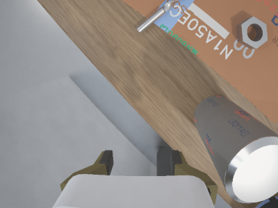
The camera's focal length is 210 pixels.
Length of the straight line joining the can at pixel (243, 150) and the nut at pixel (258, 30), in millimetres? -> approx. 162 millimetres
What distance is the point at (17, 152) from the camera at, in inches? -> approx. 18.5 inches
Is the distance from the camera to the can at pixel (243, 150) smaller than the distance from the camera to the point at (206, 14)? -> yes
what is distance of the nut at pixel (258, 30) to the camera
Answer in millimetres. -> approx. 205 millimetres
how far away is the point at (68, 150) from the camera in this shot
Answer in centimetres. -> approx. 65.1 centimetres
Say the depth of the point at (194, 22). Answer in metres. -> approx. 0.218 metres
